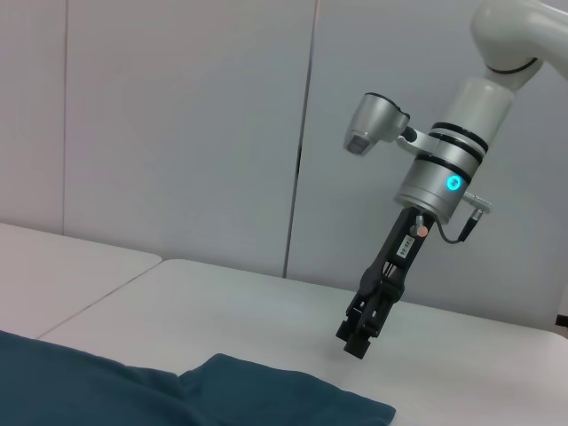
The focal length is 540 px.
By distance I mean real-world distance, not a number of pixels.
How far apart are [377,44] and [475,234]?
0.968ft

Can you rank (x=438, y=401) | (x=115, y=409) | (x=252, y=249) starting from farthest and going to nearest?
(x=252, y=249) > (x=438, y=401) > (x=115, y=409)

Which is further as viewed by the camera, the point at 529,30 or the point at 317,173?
the point at 317,173

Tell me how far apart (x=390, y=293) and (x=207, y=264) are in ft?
1.387

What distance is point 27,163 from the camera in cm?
90.5

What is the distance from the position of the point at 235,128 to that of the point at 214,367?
0.391 m

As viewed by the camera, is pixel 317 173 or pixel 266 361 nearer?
pixel 266 361

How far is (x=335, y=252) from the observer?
812mm

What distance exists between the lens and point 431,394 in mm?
547

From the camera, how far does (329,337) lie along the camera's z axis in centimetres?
64.5

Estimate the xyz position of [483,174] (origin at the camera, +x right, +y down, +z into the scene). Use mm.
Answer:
(280, -58, 742)

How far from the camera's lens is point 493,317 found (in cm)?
77.6

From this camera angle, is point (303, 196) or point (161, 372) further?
point (303, 196)

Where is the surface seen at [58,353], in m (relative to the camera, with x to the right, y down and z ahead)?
(-0.213, 0.133, 0.530)

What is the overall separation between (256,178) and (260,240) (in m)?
0.098

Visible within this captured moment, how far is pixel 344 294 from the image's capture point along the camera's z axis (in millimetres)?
792

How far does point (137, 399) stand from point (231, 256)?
403 millimetres

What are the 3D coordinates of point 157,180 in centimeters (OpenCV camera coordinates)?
(-19.1, -5.7, 85.7)

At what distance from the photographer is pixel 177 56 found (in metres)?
0.806

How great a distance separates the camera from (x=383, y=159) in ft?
2.517

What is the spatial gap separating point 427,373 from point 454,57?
407 mm

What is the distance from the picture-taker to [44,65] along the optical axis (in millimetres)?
860

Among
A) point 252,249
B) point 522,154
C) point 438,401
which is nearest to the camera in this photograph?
point 438,401
